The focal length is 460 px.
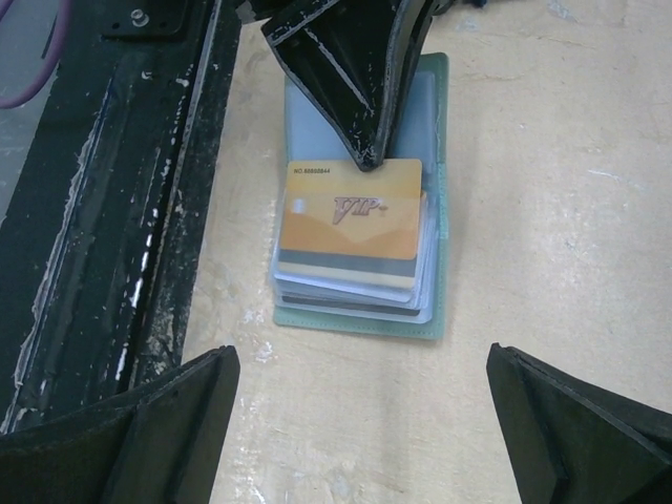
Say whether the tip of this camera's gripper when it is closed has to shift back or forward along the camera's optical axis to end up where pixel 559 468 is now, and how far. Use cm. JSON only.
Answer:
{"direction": "back", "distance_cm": 5.5}

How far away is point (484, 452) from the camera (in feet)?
0.792

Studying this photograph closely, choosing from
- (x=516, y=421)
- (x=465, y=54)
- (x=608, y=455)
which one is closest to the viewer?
(x=608, y=455)

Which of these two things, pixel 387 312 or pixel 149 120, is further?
pixel 149 120

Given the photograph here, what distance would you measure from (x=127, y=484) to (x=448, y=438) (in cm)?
20.2

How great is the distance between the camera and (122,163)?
0.343 meters

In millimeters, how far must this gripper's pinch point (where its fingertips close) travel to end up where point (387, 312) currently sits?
116

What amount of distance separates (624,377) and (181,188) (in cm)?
30.9

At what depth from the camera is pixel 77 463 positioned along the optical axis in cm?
6.9

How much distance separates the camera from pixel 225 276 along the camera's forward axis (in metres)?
0.304

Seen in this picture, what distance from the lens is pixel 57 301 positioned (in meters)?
0.309

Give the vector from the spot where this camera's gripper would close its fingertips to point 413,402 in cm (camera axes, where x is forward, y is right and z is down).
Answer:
(11.1, 3.6, 4.8)

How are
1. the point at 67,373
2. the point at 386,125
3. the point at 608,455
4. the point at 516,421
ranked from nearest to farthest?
the point at 608,455
the point at 516,421
the point at 386,125
the point at 67,373

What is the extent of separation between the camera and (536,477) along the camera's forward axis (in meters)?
0.104

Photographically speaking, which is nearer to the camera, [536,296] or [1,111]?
[536,296]

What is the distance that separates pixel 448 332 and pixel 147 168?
0.241 meters

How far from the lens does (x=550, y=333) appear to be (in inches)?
10.10

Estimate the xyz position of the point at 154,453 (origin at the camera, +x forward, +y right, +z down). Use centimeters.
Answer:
(9.2, -3.6, 4.0)

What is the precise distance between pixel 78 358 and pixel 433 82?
27.1 centimetres

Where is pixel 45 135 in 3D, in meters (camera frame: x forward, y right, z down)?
(0.358, -0.218, -0.087)

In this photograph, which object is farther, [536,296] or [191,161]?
[191,161]

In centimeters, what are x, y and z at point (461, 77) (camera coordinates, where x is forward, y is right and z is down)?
(32.7, 9.2, -12.8)

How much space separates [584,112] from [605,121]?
15 mm

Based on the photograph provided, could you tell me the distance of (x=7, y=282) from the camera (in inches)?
12.53

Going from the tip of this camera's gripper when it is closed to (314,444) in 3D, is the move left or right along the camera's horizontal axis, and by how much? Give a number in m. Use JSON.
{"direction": "left", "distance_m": 0.020}

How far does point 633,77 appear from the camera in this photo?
30.5 cm

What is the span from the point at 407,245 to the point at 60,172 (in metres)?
0.264
